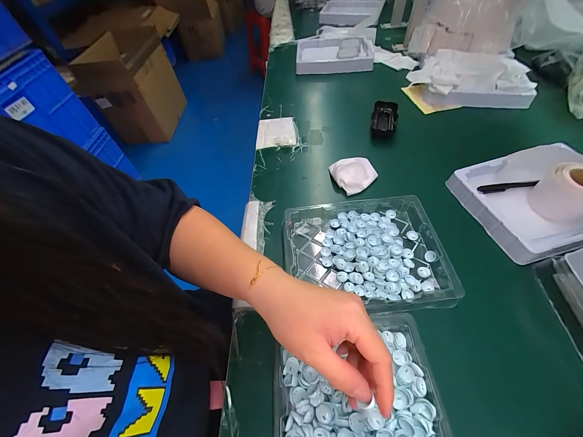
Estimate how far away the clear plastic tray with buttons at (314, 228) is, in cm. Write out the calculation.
Endpoints: (285, 267), (445, 251)
Physical size ≈ 23.9 cm
Apparent size = sqrt((445 - 285)^2 + (267 - 251)^2) = 161 px
Focal length ≈ 250 px
Distance = focal length * physical size / apparent size = 250 * 23.9 / 161 = 37.1 cm
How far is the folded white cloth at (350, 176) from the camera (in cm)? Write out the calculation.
Endpoints: (337, 184), (370, 162)
Physical size ≈ 7.4 cm
Apparent size = sqrt((370 - 337)^2 + (184 - 162)^2) = 40 px
Distance = focal length * physical size / apparent size = 250 * 7.4 / 40 = 46.2 cm
